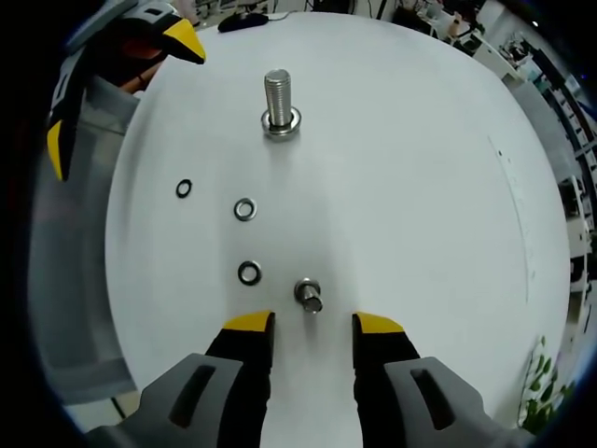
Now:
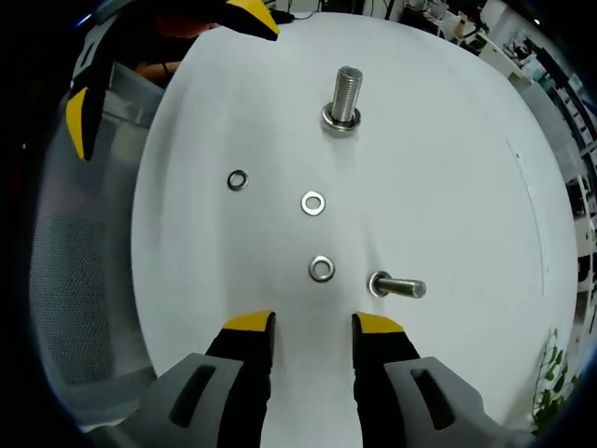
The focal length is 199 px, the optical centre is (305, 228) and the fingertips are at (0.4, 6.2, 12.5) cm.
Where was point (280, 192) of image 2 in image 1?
[220, 200]
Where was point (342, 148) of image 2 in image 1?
[282, 153]
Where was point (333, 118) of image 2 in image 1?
[272, 123]
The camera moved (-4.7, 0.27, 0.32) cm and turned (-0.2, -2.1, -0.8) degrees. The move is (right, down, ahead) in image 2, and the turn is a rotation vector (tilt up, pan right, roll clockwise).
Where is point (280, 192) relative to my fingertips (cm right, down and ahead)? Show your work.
Match in image 1: (220, 200)
Lens distortion: too large to triangulate
Depth by eye: about 15.6 cm
Right of the camera = (x - centre x) * depth / focal length = (280 - 305) * 15.6 / 199 = -2.0 cm
Down from the camera = (y - centre y) * depth / focal length = (192 - 228) * 15.6 / 199 = -2.8 cm
From the fingertips = (right, down, depth) - fingertips = (-2.0, -2.8, 15.6) - (0.4, 6.2, 12.5) = (-2.4, -9.0, 3.1) cm
Would the fingertips close on that exact spot? no
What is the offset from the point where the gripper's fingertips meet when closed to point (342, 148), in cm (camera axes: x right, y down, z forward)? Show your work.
Match in image 1: (282, 153)
Lens distortion: too large to triangulate
Depth by eye: about 16.5 cm
Right of the camera: about 3.3 cm
Down from the camera: about -7.1 cm
From the fingertips = (right, down, depth) - fingertips = (3.3, -7.1, 16.5) - (0.4, 6.2, 12.5) = (2.9, -13.3, 4.0) cm
Would the fingertips close on that exact spot? no
